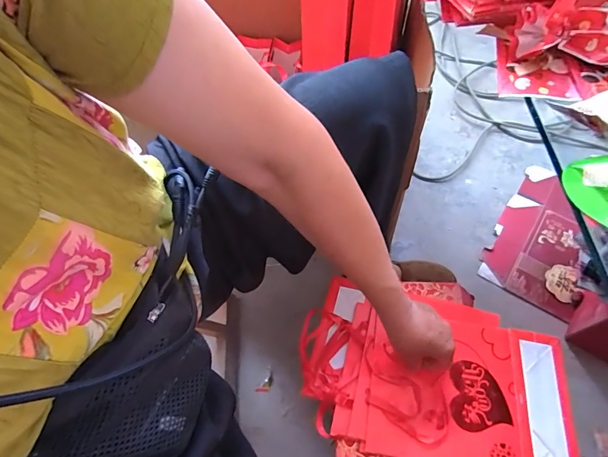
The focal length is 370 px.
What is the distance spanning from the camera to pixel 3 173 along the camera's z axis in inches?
7.49

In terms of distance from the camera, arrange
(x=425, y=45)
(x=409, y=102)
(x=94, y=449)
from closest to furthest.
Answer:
(x=94, y=449) < (x=409, y=102) < (x=425, y=45)

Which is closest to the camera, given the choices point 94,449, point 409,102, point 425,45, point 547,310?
point 94,449

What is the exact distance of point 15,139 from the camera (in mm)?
193

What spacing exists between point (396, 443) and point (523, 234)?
2.010ft

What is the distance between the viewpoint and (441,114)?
106.6cm

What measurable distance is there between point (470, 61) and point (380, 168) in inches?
39.39

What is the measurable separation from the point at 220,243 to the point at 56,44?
0.853ft

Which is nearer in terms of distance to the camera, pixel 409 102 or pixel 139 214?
pixel 139 214

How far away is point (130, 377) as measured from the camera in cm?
26.1

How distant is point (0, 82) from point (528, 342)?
0.609 m

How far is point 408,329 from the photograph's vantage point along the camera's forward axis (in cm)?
40.4

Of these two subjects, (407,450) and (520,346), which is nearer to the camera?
(407,450)

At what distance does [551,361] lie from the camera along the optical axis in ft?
1.660

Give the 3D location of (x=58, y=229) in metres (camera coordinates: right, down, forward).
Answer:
(-0.142, 0.001, 0.217)

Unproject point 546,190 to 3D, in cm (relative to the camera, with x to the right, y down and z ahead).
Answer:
(59.7, -9.1, 90.7)

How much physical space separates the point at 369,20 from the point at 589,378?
2.566ft

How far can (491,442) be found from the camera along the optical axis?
0.448 m

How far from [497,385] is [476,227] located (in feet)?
1.532

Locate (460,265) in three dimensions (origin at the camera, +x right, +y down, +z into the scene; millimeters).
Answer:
(354, 84, 827)

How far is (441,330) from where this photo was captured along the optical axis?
43.6cm

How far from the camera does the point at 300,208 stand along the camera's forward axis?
0.322 meters

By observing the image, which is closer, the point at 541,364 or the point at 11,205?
the point at 11,205
